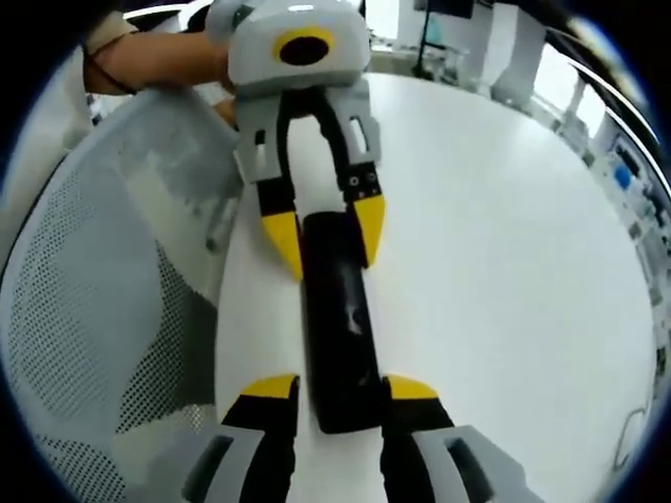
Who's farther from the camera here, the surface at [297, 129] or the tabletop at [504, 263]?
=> the surface at [297, 129]
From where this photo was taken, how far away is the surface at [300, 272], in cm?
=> 15.0cm
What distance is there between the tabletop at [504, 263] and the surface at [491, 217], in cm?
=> 5.7cm
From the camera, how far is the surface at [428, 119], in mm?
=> 299mm
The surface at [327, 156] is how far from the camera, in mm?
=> 232mm
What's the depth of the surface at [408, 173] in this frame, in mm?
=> 220mm
